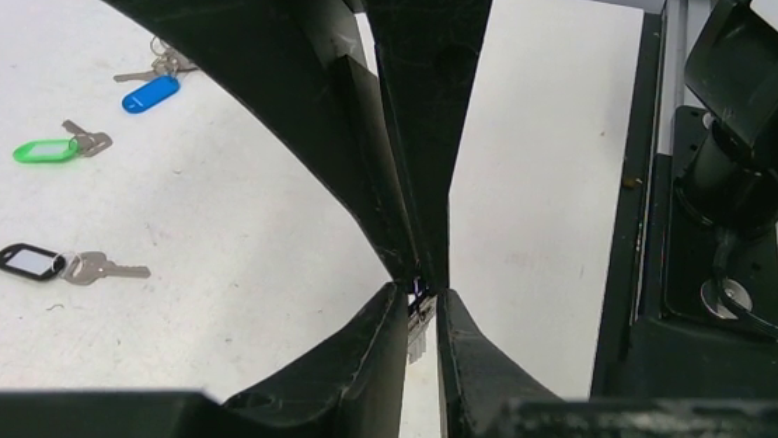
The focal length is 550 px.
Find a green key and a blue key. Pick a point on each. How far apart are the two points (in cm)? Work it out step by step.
Green key: at (38, 150), depth ≈ 41.1 cm
Blue key: at (147, 96), depth ≈ 44.8 cm
Offset across the image ≈ 8.1 cm
Depth offset = 44.8 - 41.1 = 3.7 cm
Straight-line distance = sqrt(offset across the image^2 + depth offset^2) = sqrt(8.1^2 + 3.7^2) = 8.9 cm
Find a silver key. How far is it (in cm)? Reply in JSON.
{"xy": [91, 267], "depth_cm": 35.0}
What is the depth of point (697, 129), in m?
0.421
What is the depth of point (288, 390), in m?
0.078
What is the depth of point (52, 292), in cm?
34.0
